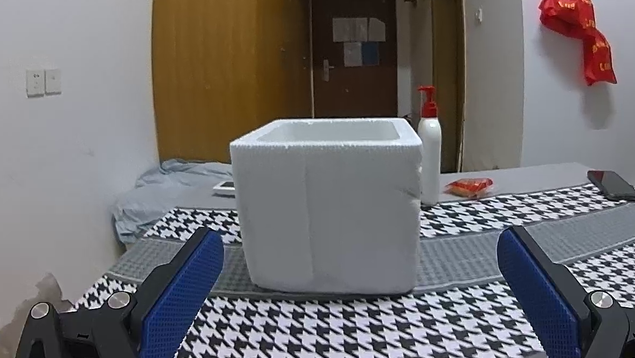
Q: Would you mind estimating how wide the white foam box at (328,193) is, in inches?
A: approximately 6.8 in
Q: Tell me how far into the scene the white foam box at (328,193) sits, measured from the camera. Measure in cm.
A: approximately 29.6 cm
